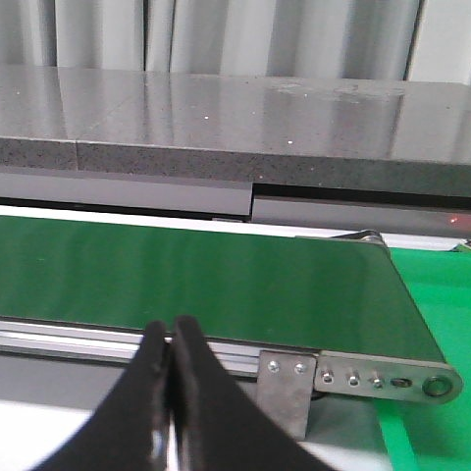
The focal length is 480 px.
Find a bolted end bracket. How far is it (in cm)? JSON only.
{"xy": [387, 377], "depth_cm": 28.6}
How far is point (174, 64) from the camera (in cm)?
118.3
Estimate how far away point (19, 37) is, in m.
1.235
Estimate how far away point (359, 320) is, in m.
0.321
